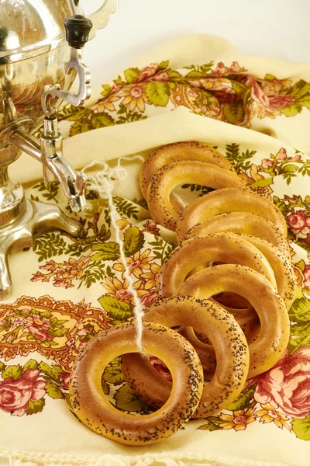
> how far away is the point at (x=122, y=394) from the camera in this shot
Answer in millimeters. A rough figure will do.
620
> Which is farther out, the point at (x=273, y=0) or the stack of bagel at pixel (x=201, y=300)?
point at (x=273, y=0)
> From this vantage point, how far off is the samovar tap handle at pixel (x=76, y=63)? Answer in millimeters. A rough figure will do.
632
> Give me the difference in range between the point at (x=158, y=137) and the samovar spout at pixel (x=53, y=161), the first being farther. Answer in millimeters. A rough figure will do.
149
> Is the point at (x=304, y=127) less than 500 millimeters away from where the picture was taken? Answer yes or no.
No
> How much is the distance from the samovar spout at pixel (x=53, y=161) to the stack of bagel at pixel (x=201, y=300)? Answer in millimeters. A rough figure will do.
152
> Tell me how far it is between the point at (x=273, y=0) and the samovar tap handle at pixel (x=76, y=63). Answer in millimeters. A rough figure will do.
439
